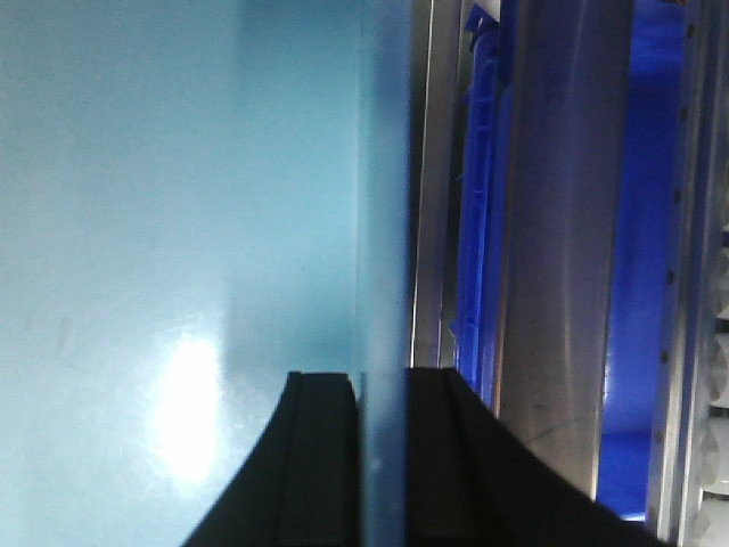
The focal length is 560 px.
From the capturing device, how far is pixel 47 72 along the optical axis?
6.98 inches

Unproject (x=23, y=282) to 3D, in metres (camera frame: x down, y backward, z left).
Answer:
(0.008, -0.179, 0.107)

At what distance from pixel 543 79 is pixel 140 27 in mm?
134

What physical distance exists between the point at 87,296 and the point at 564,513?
15.9 centimetres

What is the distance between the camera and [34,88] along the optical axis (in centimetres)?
17.8

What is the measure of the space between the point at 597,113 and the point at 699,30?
9.9cm

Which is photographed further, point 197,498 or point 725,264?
point 725,264

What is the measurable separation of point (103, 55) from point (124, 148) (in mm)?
30

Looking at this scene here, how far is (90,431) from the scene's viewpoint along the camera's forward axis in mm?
181

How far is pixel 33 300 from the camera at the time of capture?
0.179 metres

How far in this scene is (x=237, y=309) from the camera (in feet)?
0.598

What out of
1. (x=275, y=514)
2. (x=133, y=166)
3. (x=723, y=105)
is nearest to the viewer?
(x=275, y=514)

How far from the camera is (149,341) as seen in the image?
0.181m

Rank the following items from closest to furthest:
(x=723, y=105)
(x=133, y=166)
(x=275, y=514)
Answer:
1. (x=275, y=514)
2. (x=133, y=166)
3. (x=723, y=105)

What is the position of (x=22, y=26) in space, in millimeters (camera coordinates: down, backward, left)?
(-71, -175, 106)

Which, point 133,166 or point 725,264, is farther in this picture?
point 725,264

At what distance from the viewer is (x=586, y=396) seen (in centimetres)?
19.8

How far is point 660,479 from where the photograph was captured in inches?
10.26

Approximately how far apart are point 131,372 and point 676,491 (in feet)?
0.774

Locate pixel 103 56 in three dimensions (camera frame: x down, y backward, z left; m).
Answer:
(-0.062, -0.177, 0.081)

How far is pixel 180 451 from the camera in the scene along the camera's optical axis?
183mm

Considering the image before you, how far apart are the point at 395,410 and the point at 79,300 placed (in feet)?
0.440

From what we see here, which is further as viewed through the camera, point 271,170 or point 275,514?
point 271,170
